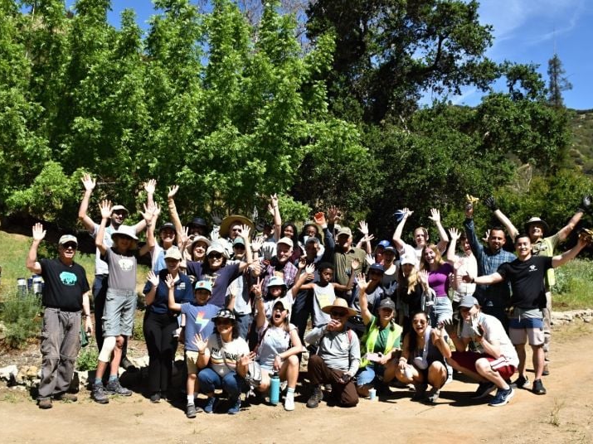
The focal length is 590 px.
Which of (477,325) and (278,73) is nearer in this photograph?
(477,325)

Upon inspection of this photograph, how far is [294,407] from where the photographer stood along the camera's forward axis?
6.91m

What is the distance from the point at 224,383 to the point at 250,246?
66.8 inches

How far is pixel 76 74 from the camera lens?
1098 cm

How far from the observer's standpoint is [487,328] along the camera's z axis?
6.93 meters

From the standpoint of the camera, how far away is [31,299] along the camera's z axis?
33.5 feet

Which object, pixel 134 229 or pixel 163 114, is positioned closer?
pixel 134 229

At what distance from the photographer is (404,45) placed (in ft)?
65.5

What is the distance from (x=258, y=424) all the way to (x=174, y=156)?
17.6 feet

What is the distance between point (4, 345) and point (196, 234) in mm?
4067

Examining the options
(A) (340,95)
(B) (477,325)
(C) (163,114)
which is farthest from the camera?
(A) (340,95)

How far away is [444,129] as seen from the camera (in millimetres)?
18693

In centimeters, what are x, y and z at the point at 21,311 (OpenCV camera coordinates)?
(-458, 149, 988)

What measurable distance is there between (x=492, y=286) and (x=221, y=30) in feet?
24.2

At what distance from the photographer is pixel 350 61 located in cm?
2001

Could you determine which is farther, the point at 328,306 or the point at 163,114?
the point at 163,114

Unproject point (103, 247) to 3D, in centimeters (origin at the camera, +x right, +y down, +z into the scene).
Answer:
(-230, 30, 706)

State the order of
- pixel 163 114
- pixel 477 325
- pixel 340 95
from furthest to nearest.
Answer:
1. pixel 340 95
2. pixel 163 114
3. pixel 477 325

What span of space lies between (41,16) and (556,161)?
96.6 ft

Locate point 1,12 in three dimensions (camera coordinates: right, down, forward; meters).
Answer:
(-5.51, -3.91, 11.07)

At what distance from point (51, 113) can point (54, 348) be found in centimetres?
578

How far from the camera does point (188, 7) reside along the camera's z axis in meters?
11.7

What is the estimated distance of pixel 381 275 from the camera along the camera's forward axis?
777cm
